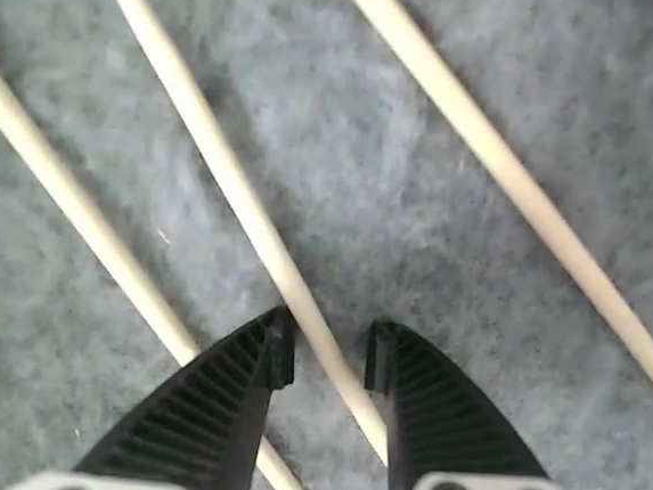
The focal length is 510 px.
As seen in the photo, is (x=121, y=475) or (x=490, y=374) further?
(x=490, y=374)

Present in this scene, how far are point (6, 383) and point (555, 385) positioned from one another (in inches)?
5.22

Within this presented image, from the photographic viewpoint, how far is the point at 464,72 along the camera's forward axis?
0.100 m

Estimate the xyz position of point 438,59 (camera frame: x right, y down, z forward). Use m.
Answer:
(0.021, -0.035, 0.096)

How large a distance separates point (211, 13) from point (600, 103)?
0.254ft

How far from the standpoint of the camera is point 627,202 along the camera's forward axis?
0.354 ft

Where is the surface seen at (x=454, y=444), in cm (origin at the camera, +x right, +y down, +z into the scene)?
(2.1, 3.3, 8.6)

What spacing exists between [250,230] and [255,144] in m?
0.018

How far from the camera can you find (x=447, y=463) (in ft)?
0.271

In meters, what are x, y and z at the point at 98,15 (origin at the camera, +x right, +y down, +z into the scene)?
(-0.043, -0.043, 0.097)

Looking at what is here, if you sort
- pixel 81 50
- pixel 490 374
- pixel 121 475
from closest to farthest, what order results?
pixel 121 475
pixel 81 50
pixel 490 374

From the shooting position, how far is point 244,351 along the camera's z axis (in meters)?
0.105

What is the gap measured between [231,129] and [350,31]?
1.18 inches

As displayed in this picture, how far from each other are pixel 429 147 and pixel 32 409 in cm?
11.4

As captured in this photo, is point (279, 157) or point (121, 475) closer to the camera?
point (121, 475)

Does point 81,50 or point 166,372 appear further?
point 166,372

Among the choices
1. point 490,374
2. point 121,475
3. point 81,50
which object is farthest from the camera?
point 490,374

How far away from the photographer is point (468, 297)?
0.116 m

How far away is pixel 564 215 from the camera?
0.359 ft

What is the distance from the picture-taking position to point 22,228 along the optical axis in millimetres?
112

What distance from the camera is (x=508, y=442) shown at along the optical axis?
0.283 ft

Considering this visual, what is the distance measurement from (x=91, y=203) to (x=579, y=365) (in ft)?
0.382

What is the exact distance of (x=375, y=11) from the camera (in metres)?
0.094
